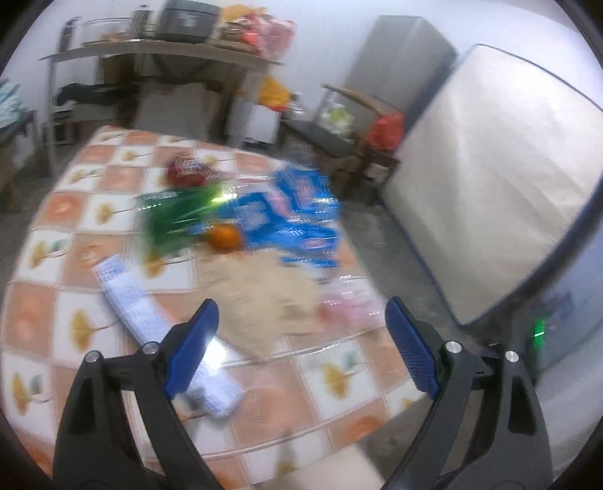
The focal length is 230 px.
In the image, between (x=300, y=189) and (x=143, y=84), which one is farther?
(x=143, y=84)

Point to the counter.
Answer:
(49, 324)

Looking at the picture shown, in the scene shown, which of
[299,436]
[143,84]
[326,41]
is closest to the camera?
[299,436]

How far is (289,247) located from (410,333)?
0.292 m

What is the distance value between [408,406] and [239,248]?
1.177ft

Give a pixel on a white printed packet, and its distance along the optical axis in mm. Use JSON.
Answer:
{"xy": [151, 320], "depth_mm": 176}

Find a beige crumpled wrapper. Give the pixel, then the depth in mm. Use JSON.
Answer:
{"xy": [260, 298], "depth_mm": 265}

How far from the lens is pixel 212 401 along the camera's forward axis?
15.2cm

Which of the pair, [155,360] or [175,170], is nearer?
[155,360]

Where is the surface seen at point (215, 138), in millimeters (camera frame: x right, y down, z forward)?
(-644, -758, 1517)

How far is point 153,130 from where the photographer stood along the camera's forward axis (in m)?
1.033

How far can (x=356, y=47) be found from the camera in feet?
5.353

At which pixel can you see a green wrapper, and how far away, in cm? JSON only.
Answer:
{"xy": [177, 219], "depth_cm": 27.0}

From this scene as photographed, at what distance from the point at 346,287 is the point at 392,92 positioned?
184.6 centimetres

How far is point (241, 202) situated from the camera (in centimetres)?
31.0

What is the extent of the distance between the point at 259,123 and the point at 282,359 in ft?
5.765

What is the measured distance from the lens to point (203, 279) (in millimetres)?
283

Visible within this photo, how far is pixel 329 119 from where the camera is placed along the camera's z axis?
187.2 centimetres

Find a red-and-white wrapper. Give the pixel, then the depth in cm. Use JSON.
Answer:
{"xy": [189, 170], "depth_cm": 33.4}

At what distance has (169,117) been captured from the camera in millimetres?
1058

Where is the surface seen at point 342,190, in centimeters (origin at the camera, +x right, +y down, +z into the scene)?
(29.1, -36.1, 164.0)

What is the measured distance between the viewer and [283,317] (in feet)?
0.933
